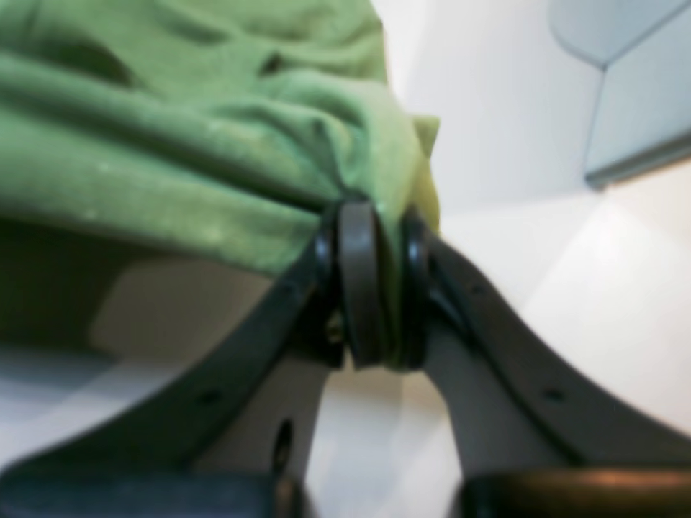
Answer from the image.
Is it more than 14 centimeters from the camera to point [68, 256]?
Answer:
Yes.
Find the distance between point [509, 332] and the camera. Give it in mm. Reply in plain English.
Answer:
From the lens, point [509, 332] is about 67 millimeters away.
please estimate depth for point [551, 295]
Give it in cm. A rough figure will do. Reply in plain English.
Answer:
The depth of point [551, 295] is 27 centimeters.
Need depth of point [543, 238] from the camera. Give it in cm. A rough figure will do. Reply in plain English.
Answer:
Point [543, 238] appears at a camera distance of 28 centimeters.
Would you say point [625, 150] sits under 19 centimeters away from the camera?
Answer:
No.
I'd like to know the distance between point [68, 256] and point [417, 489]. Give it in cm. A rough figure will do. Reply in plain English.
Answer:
The real-world distance between point [68, 256] and point [417, 489] is approximately 23 centimeters.
